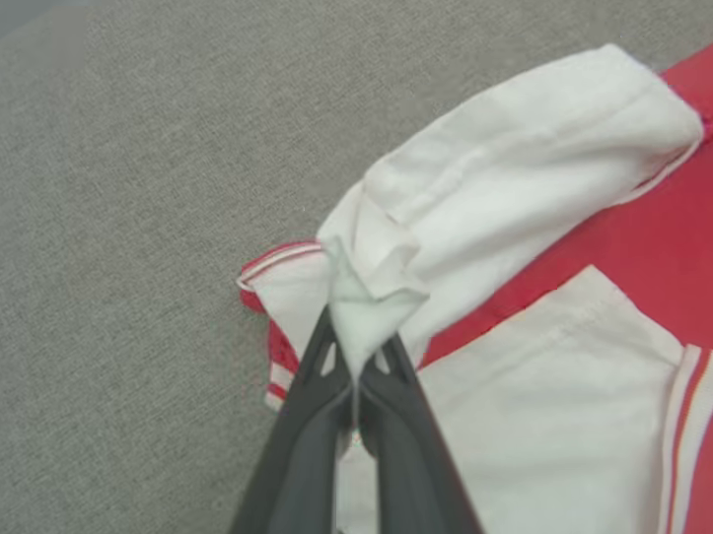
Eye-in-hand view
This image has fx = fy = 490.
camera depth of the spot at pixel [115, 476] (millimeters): 174
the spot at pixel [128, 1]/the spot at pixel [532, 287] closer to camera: spot at pixel [532, 287]
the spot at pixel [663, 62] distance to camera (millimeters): 227
